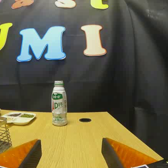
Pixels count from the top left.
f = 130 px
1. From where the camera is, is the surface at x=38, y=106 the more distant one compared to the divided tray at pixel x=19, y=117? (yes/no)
Yes.
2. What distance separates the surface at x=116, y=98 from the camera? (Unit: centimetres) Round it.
84
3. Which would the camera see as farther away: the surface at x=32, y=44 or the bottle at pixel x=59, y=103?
surface at x=32, y=44
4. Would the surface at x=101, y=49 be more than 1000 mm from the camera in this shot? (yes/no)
No.
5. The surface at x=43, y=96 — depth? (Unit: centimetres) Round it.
78
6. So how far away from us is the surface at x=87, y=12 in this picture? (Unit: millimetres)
868
